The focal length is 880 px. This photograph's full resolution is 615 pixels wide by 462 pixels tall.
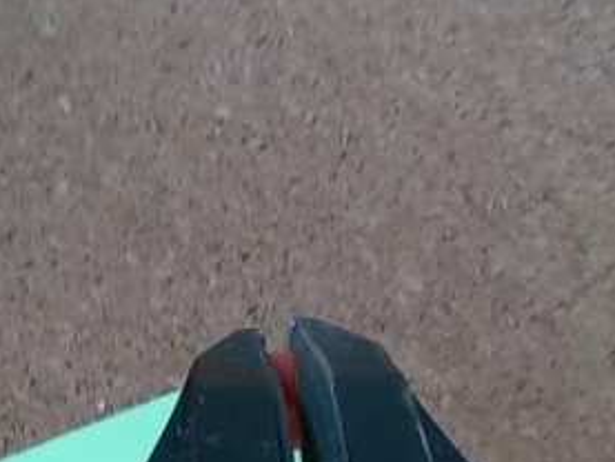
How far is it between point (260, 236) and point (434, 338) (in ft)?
0.12

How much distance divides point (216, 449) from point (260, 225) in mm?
96

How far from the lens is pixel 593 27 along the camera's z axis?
0.19 metres

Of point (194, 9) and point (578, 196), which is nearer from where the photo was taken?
point (578, 196)

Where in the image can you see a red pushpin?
(285, 369)

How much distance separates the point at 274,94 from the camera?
0.18 meters

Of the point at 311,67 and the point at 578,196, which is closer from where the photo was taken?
the point at 578,196

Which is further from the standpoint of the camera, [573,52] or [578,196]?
[573,52]

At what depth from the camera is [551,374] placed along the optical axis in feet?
0.48

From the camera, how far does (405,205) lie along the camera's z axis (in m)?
0.17

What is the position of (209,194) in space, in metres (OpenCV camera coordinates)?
(-0.019, -0.007, 0.172)

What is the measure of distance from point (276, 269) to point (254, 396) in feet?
0.27

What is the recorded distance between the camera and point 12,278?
0.16 m

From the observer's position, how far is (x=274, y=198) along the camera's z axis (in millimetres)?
170

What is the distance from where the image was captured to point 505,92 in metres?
0.18

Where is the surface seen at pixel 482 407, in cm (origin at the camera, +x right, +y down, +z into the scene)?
(2.8, 2.9, 14.4)

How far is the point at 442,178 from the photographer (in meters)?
0.17
